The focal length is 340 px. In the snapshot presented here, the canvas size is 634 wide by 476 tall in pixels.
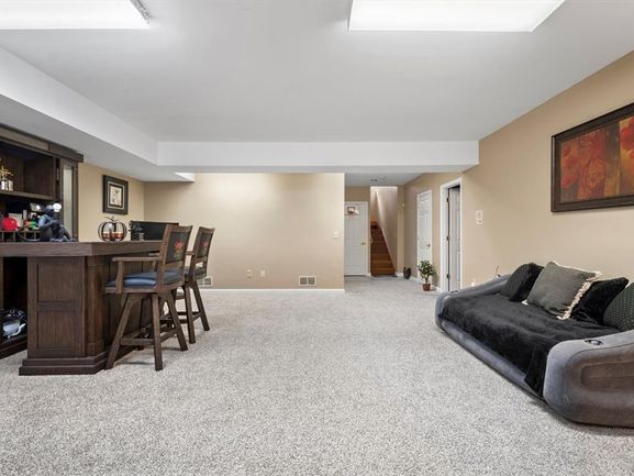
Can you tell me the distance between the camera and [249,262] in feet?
21.9

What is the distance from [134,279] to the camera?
272 centimetres

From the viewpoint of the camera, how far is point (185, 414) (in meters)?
1.99

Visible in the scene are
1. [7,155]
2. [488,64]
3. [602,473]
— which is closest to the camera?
[602,473]

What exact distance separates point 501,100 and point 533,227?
1388 mm

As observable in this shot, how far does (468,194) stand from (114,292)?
497 cm

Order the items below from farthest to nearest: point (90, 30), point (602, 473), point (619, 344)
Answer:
point (90, 30) > point (619, 344) > point (602, 473)

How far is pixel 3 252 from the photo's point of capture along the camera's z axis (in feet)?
8.29

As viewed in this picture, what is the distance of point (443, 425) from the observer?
188 cm

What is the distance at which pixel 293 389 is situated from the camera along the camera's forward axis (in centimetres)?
234

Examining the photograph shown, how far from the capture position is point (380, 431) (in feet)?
5.99

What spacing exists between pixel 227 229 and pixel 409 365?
479 centimetres

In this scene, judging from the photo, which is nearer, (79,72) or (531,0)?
(531,0)

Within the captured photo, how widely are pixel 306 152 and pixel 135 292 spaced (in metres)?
3.10

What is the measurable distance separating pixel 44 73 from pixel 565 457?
447 cm

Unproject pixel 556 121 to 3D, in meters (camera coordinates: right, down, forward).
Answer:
(2.37, -1.15, 3.37)

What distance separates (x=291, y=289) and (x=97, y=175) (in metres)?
3.85

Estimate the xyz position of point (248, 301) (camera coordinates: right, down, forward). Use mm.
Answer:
(-1137, 1058, 5608)

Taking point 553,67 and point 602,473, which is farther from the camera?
point 553,67

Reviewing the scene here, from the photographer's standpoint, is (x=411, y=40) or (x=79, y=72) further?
(x=79, y=72)

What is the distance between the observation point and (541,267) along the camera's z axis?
3.41m

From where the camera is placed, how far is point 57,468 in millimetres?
1528

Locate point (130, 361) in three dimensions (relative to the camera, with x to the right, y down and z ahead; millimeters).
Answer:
(-1588, 1043, 2850)
